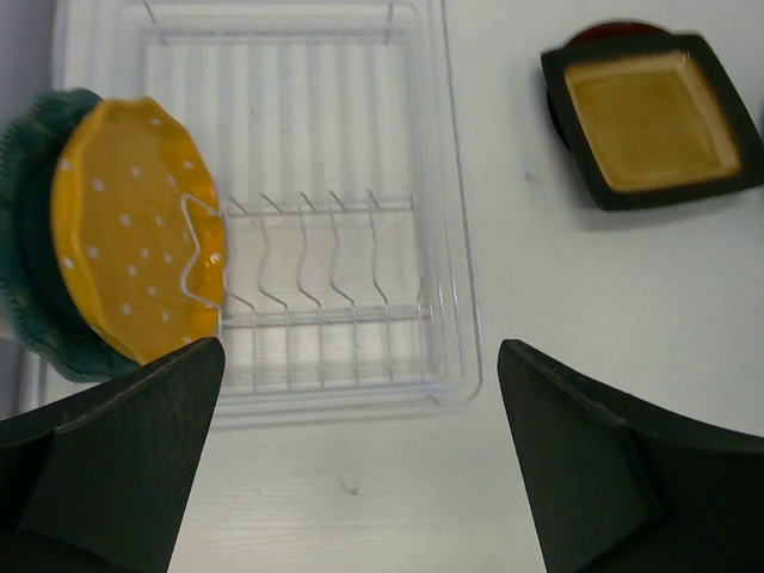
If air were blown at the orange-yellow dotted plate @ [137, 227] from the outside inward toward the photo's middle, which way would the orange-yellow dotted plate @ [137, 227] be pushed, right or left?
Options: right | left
right
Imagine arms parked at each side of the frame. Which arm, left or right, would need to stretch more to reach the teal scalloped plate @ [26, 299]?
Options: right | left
right
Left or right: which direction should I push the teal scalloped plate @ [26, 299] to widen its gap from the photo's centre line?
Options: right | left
left
